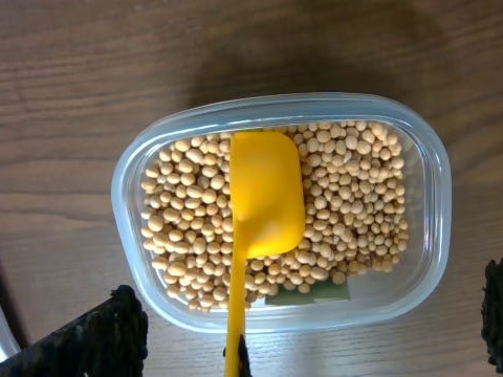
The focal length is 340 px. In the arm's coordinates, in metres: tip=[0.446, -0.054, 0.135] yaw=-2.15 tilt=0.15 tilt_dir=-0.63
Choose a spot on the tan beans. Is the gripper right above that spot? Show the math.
Tan beans: at (357, 199)
Where the gripper would land: (301, 219)
Offset right in the picture: about 0.031 m
Offset up in the picture: about 0.000 m
Picture right, in the arm's axes = (cos(yaw), sin(yaw)) = (cos(-2.15), sin(-2.15)) = (-0.547, -0.837)
Picture up, in the arm's axes = (-sin(yaw), cos(yaw)) = (0.837, -0.547)
Move = offset right * picture right + offset up * picture up = 0.031 * (-0.547, -0.837) + 0.000 * (0.837, -0.547) = (-0.017, -0.026) m
Target = tip + move = (0.446, -0.054) + (-0.017, -0.026) = (0.429, -0.080) m
Distance to move = sqrt((-0.017)^2 + (-0.026)^2) = 0.031 m
Lined up (within 0.02 m)? 0.031 >= 0.02, so no
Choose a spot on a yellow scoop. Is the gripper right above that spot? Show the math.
Yellow scoop: at (265, 194)
Where the gripper would land: (301, 219)
Offset right in the picture: about -0.017 m
Offset up in the picture: about 0.013 m
Picture right, in the arm's axes = (cos(yaw), sin(yaw)) = (cos(-2.15), sin(-2.15)) = (-0.547, -0.837)
Picture up, in the arm's axes = (-sin(yaw), cos(yaw)) = (0.837, -0.547)
Move = offset right * picture right + offset up * picture up = -0.017 * (-0.547, -0.837) + 0.013 * (0.837, -0.547) = (0.020, 0.007) m
Target = tip + move = (0.446, -0.054) + (0.020, 0.007) = (0.466, -0.047) m
Distance to move = sqrt(0.020^2 + 0.007^2) = 0.021 m
Lined up (within 0.02 m)? 0.021 >= 0.02, so no
